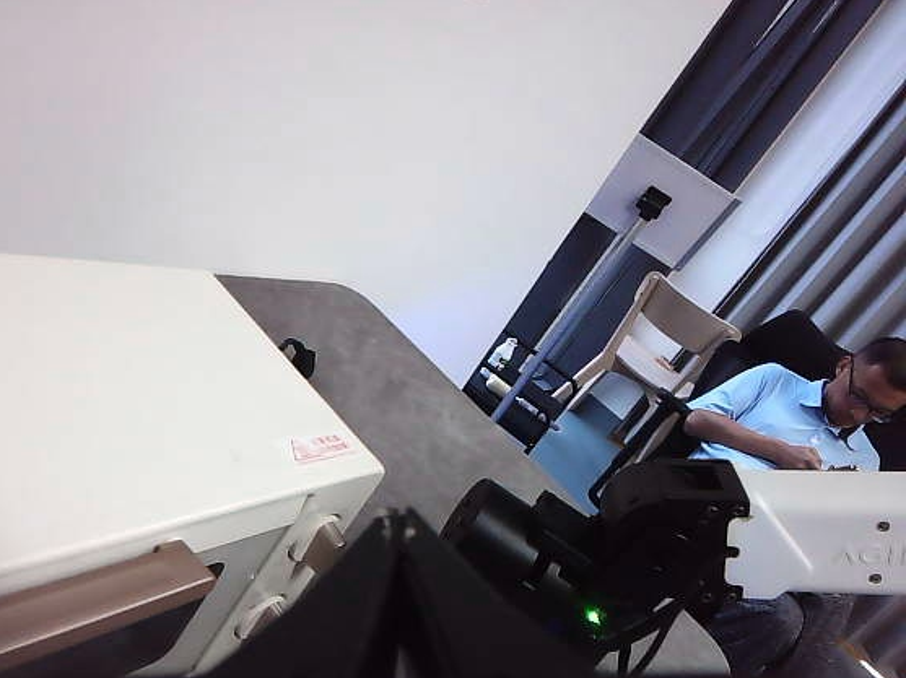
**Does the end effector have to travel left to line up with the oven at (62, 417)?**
Yes

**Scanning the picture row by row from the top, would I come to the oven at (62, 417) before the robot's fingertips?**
Yes.

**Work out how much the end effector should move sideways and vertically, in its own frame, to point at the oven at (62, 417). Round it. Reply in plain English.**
Shift 6 inches to the left and 2 inches down.

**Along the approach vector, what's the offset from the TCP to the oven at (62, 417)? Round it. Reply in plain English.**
8 inches from the fingertips.

